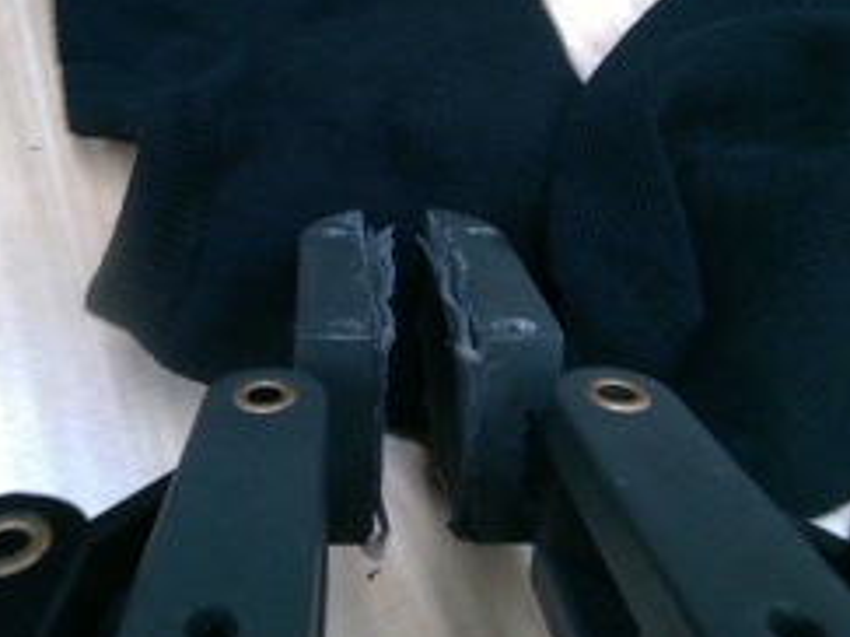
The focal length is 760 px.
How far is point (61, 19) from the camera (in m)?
0.143
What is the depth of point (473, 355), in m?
0.075
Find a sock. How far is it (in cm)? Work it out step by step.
Location: (306, 36)
Edges: (71, 118), (565, 62)
Size in pixels = √((565 - 71)² + (118 - 62)²) = 497 px
Physical size ≈ 8.3 cm
Distance = focal length × physical size / size in pixels = 760 × 8.3 / 497 = 12.7 cm
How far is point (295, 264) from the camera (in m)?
0.097
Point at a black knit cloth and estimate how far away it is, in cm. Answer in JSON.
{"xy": [785, 215], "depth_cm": 9.2}
